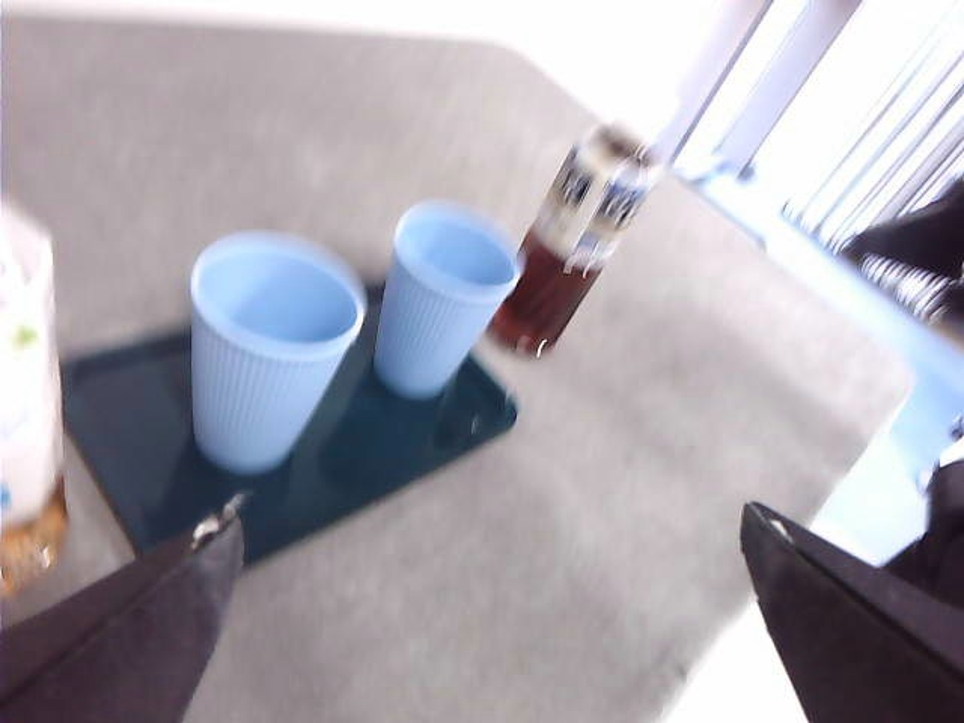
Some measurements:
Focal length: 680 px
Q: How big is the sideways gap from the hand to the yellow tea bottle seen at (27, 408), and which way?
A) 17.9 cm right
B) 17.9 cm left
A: B
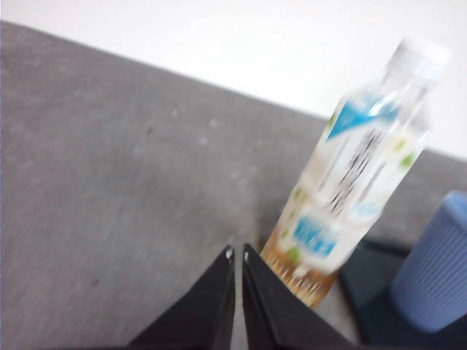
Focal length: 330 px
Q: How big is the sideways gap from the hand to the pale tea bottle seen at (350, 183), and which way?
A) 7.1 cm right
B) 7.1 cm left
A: A
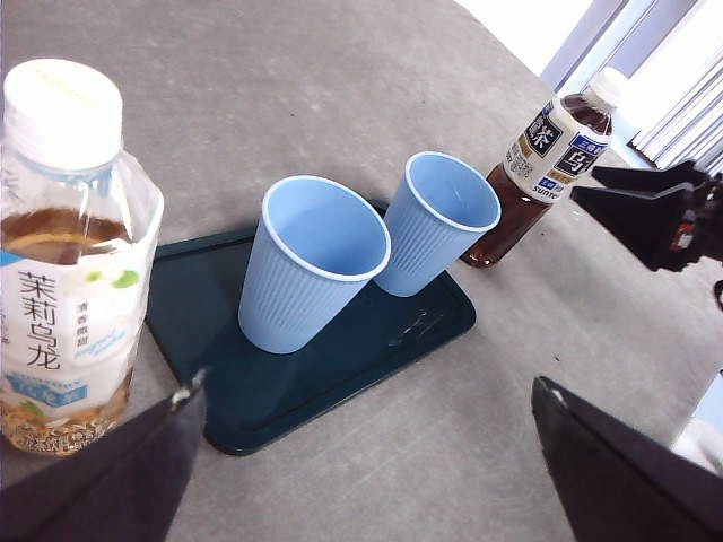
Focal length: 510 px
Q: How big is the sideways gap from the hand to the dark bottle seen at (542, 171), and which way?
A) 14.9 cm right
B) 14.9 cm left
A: A
